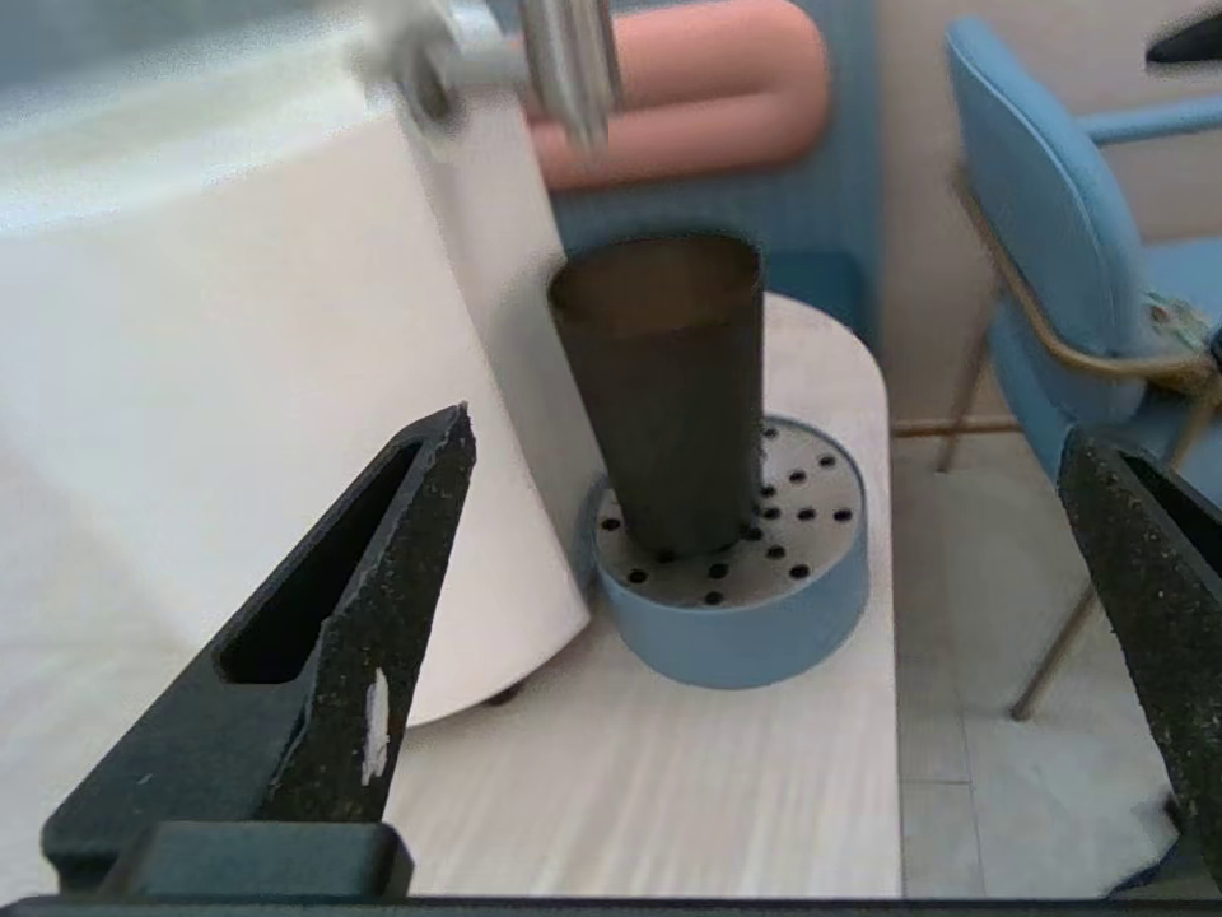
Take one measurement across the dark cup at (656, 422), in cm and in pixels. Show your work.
Physical size ≈ 13.0 cm
Edge pixels: (656, 237), (656, 553)
Size in pixels = 553 - 237 = 316 px
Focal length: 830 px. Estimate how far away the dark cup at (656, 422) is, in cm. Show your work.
Depth = focal length × physical size / size in pixels = 830 × 13.0 / 316 = 34.1 cm
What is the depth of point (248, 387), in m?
0.259
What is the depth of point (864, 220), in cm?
135.4
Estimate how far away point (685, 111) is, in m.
1.228
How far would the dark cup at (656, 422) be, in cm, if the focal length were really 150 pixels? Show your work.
Depth = focal length × physical size / size in pixels = 150 × 13.0 / 316 = 6.2 cm
